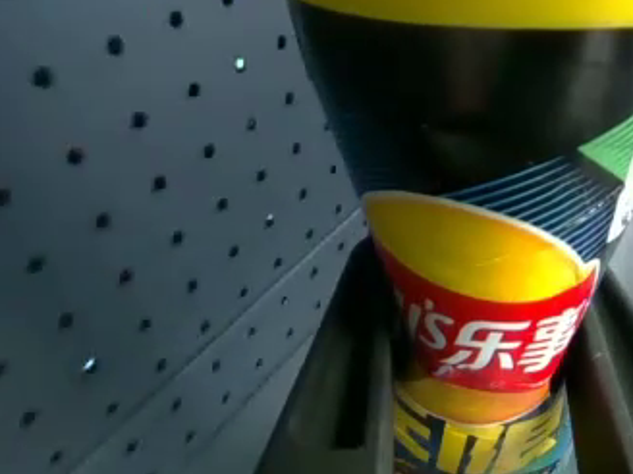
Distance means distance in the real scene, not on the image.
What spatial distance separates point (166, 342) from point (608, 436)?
234mm

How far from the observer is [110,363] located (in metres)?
0.27

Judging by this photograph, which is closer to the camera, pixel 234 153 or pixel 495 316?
pixel 495 316

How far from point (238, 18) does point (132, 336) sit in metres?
0.14

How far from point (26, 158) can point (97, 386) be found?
0.09 metres

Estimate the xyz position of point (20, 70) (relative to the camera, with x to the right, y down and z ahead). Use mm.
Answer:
(-90, -51, 218)

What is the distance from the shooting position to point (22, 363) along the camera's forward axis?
0.24m

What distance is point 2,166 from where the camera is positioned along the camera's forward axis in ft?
0.72

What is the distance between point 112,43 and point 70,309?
9.7cm

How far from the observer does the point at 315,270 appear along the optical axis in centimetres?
36.2

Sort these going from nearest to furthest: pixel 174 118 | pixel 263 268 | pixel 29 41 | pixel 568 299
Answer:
1. pixel 568 299
2. pixel 29 41
3. pixel 174 118
4. pixel 263 268

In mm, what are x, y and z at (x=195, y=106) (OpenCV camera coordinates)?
(-48, -52, 274)

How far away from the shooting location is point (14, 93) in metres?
0.22

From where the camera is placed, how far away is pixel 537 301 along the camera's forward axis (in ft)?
0.26

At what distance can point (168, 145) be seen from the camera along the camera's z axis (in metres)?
0.27

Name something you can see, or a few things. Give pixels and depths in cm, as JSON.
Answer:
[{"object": "can", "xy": [487, 340], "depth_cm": 8.4}]

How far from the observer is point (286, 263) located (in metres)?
0.34

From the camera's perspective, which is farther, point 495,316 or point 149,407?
point 149,407
